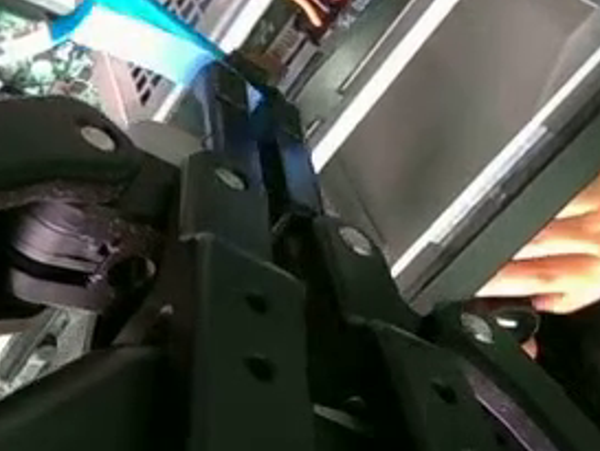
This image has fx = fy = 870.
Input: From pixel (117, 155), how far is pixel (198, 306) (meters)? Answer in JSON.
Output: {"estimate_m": 0.030}
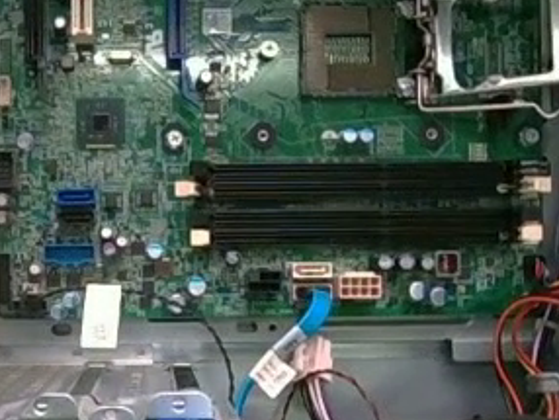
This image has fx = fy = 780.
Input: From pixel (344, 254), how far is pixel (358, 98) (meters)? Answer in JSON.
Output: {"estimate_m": 0.070}
